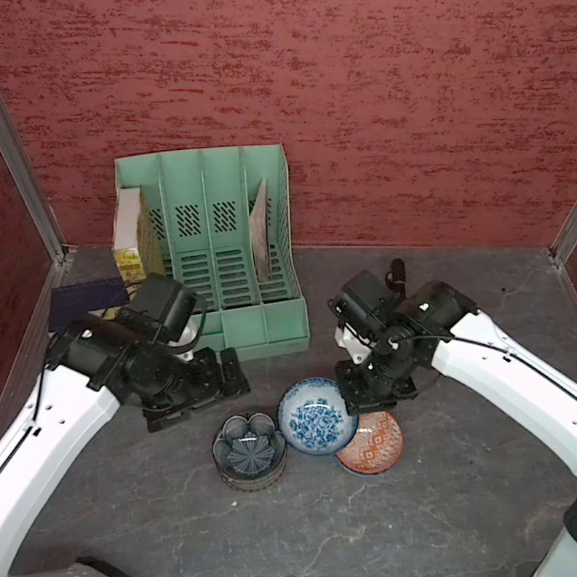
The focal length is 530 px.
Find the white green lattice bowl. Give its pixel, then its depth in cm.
(256, 486), 80.9 cm
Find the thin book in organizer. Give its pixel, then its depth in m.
(263, 239), 1.125 m
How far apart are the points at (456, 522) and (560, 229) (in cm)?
74.1
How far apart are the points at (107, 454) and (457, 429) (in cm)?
62.5
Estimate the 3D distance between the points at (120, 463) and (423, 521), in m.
0.519
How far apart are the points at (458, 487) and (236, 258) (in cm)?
66.5
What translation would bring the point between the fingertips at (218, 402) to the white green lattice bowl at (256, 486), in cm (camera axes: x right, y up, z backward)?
4.8, -14.4, -7.7
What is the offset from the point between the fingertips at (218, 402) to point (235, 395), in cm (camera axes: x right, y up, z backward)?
3.3, 2.8, 9.6
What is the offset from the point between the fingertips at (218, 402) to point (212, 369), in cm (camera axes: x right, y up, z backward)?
0.5, 5.8, 9.0
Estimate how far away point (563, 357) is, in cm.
105.6
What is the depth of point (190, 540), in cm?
82.9
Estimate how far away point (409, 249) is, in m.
1.250
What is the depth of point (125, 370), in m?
0.488
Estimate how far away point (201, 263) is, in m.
1.180
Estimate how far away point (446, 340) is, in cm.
52.3
